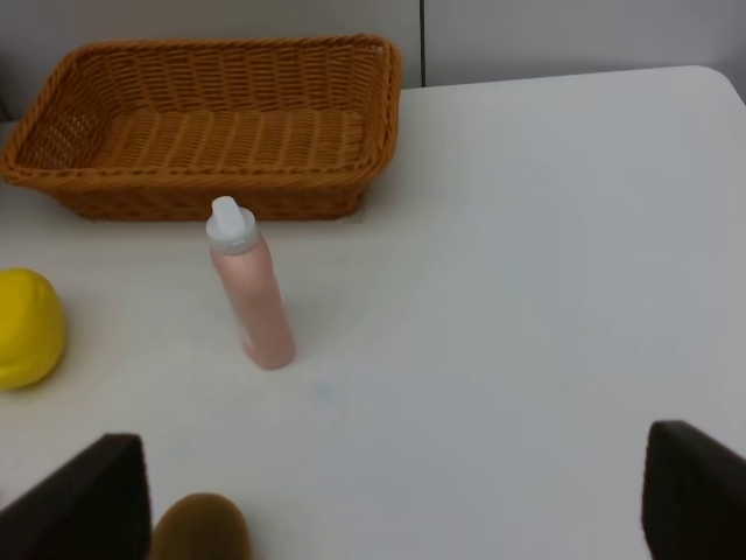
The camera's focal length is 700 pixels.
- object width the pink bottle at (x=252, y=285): 1.2 inches
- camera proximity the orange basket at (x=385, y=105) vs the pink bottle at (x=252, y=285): The pink bottle
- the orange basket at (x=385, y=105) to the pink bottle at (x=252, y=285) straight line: 8.8 inches
